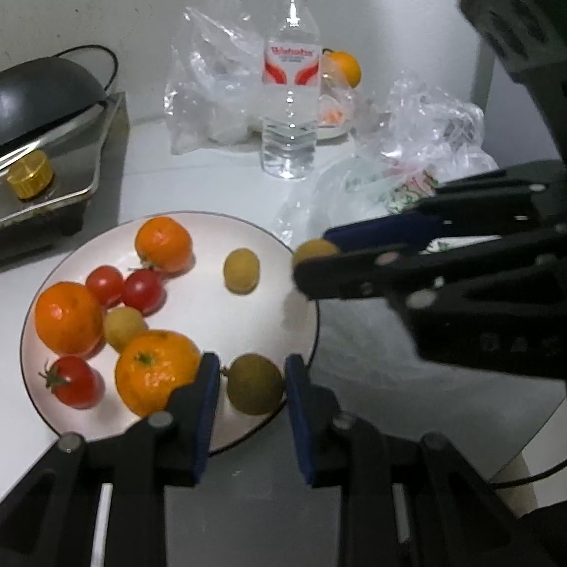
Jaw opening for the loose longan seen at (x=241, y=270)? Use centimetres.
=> approximately 2.4cm
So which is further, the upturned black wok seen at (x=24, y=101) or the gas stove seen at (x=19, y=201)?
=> the upturned black wok
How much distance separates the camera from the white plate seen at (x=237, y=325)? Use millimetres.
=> approximately 184mm
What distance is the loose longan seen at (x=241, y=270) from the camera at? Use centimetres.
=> approximately 18.9cm
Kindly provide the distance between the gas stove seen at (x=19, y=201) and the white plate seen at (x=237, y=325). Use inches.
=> approximately 8.1in
